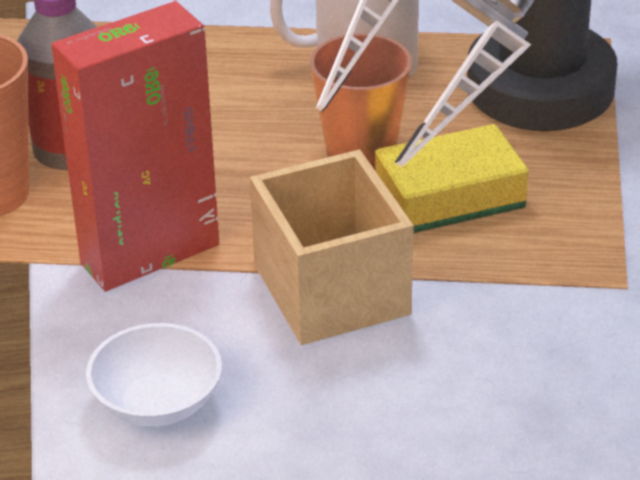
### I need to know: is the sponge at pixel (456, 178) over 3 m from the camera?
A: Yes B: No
B

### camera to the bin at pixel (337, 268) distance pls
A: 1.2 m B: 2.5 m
A

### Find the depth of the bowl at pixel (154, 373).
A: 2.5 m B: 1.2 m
B

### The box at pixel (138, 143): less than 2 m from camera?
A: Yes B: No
A

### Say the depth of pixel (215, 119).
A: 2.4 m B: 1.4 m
B

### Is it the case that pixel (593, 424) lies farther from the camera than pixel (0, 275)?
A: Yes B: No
B

